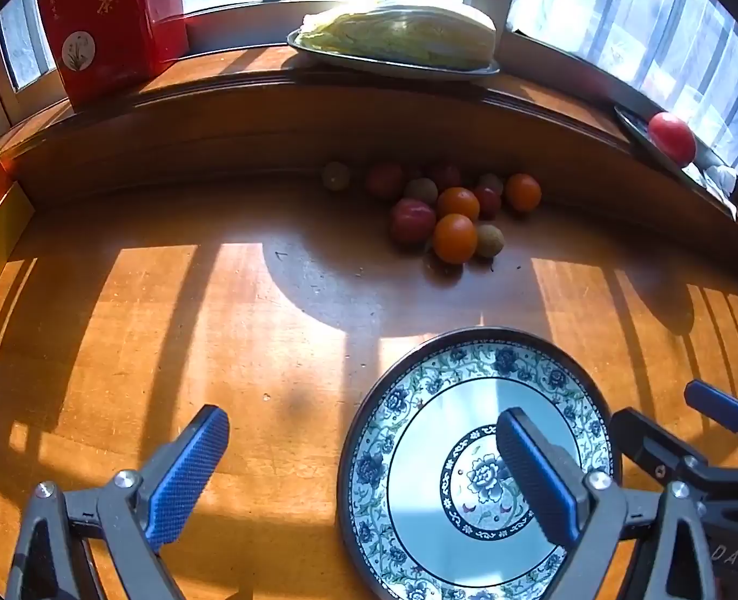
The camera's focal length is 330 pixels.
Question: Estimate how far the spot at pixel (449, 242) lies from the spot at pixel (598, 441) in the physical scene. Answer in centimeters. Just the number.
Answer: 16.8

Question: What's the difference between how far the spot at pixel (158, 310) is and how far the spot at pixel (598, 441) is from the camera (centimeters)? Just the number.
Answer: 3.3

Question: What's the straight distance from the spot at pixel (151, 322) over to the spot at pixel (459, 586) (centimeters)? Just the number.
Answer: 24.8

